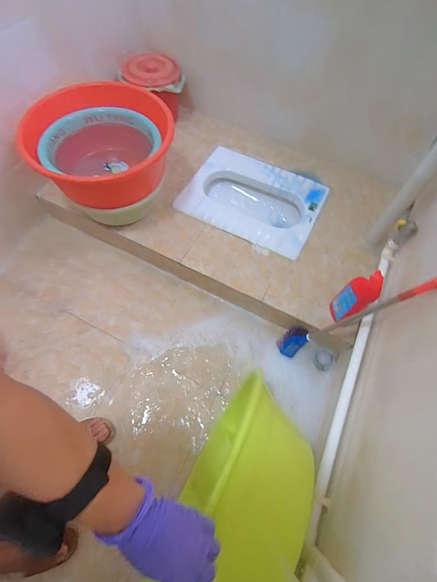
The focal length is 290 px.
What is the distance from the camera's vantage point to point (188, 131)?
3.973ft

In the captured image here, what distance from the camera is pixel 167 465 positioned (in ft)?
2.52

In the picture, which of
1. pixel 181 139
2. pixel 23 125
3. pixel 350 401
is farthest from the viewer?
pixel 181 139

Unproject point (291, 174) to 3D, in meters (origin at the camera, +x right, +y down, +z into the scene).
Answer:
(0.284, -0.453, 1.130)

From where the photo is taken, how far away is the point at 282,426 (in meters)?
0.51

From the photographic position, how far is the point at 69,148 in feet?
3.05

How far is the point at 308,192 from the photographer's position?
109.4cm

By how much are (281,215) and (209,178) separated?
1.059 ft

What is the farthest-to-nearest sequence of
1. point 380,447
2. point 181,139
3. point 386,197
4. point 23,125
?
1. point 181,139
2. point 386,197
3. point 23,125
4. point 380,447

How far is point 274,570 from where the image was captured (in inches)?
16.39

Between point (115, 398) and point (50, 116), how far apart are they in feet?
2.85

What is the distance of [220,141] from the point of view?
1209 mm

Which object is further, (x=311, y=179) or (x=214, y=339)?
(x=311, y=179)

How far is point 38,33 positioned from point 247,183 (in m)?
0.83

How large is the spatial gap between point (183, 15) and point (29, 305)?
1.10 m

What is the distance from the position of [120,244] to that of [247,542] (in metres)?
0.95

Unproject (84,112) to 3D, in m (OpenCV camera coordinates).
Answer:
(-0.419, -0.556, 0.909)

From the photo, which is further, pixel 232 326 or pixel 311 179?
pixel 311 179

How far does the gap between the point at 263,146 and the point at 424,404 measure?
1055 mm

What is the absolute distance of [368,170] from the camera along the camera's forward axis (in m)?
1.06

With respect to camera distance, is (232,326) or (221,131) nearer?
(232,326)

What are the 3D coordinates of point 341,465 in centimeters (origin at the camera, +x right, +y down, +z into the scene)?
(25.7, 36.4, 60.7)

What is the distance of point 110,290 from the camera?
1015 mm
